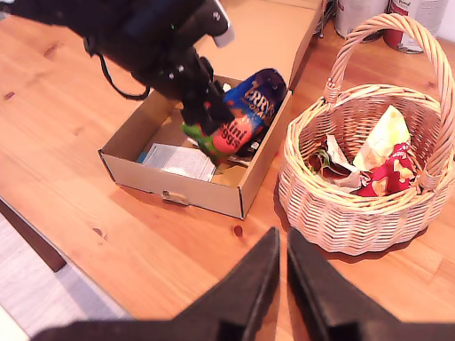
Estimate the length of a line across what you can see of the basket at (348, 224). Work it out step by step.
Actual size ≈ 18.3 cm
Edge pixels: (317, 101), (451, 189)
Size in pixels = √((451 − 317)² + (189 − 101)²) = 160 px
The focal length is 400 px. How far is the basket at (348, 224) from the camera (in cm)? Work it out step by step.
Distance from the camera = focal length × actual size / size in pixels = 400 × 18.3 / 160 = 45.8 cm
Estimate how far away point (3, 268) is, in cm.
126.9
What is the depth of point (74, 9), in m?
0.33
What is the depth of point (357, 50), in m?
0.78
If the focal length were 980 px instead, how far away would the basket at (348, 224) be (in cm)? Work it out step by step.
Distance from the camera = focal length × actual size / size in pixels = 980 × 18.3 / 160 = 112.1 cm
